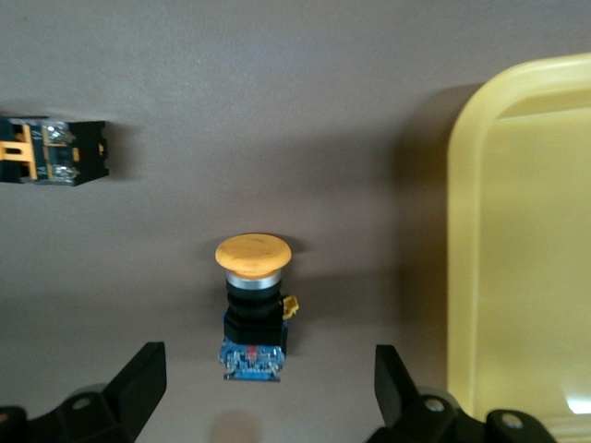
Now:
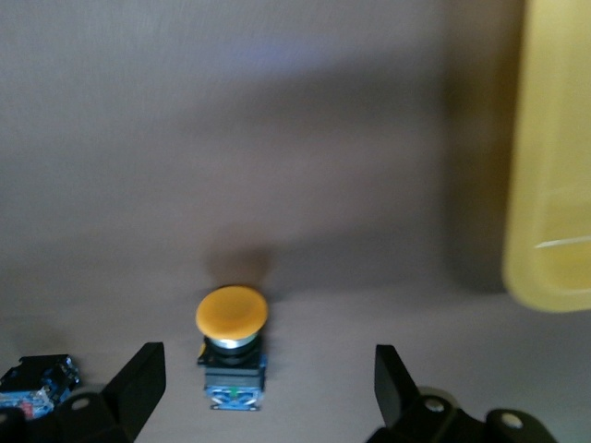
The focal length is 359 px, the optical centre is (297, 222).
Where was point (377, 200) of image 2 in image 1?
[349, 404]
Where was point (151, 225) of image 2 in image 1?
[169, 408]
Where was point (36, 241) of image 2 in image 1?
hidden
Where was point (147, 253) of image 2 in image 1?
[162, 428]
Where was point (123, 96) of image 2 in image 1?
[162, 323]
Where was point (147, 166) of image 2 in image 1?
[173, 368]
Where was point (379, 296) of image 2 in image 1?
out of view
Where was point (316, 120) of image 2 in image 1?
[304, 348]
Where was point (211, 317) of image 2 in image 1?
moved
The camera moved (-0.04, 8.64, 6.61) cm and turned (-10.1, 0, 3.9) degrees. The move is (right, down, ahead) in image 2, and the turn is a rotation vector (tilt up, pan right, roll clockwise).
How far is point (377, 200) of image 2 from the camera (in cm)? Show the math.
Match in image 1: (349, 404)
Lens distortion: small
Corrected for the turn = (349, 404) rotated by (10.1, 0, -3.9) degrees = (355, 327)
Disparity in y = 327 - 200 = 127 px
Pixels from centre = 327 - 222 = 105 px
Depth = (focal length × move down - pixels from centre × move ahead) / disparity = (359 × 8.64 - 105 × 6.61) / 127 = (3101.76 - 694.05) / 127 = 2407.71 / 127 = 19.0 cm
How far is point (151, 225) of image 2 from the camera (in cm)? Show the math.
Match in image 1: (169, 408)
Lens distortion: small
Corrected for the turn = (169, 408) rotated by (10.1, 0, -3.9) degrees = (188, 341)
Disparity in y = 341 - 225 = 116 px
Pixels from centre = 341 - 222 = 119 px
Depth = (focal length × move down - pixels from centre × move ahead) / disparity = (359 × 8.64 - 119 × 6.61) / 116 = (3101.76 - 786.59) / 116 = 2315.17 / 116 = 20.0 cm
